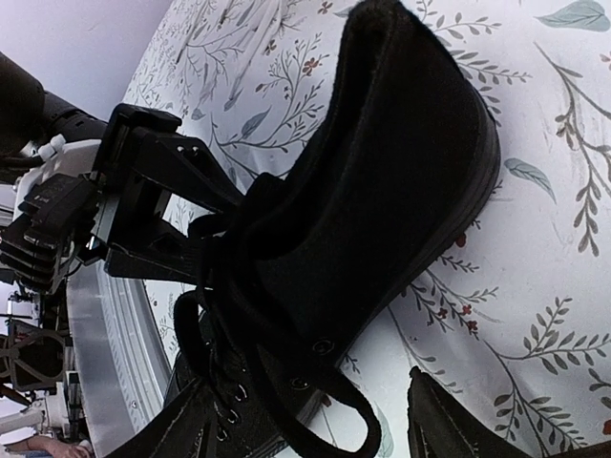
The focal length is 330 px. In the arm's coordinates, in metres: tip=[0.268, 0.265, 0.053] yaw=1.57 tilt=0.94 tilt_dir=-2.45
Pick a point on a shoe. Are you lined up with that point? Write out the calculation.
Shoe: at (321, 245)
Spot straight below the gripper: (386, 366)
Error right in the image ≈ 0.014 m (measured parallel to the ground, though from here the point appears left of the landing spot)
Error up in the image ≈ 0.044 m
Image right, in the arm's axes = (cos(yaw), sin(yaw)) = (cos(1.57), sin(1.57)) = (0.001, 1.000)
Image up, in the arm's axes = (-sin(yaw), cos(yaw)) = (-1.000, 0.001)
Move = error right × image right + error up × image up = 0.014 × (0.001, 1.000) + 0.044 × (-1.000, 0.001) = (-0.044, 0.014) m
Goal = tip + move = (0.268, 0.265) + (-0.044, 0.014) = (0.224, 0.279) m
Length of the move = √((-0.044)² + 0.014²) = 0.046 m
Lined up (within 0.02 m)? 0.046 ≥ 0.02, so no
